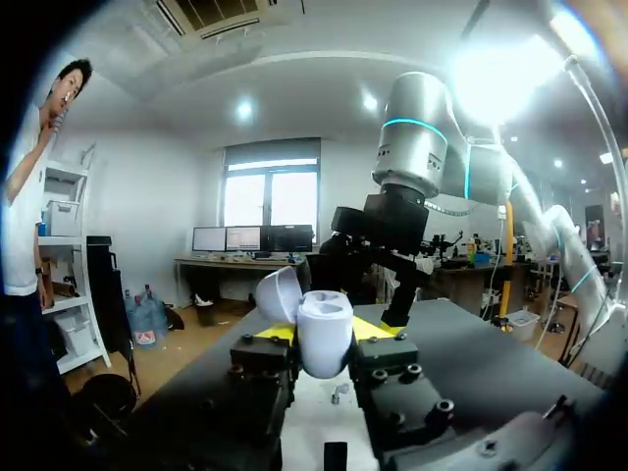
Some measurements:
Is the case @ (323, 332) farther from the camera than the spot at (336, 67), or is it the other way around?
The spot at (336, 67) is deeper.
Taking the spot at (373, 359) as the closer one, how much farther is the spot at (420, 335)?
About 13.5 inches further away.
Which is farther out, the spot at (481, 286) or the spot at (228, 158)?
The spot at (228, 158).
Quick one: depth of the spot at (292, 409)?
7.7 inches, roughly.
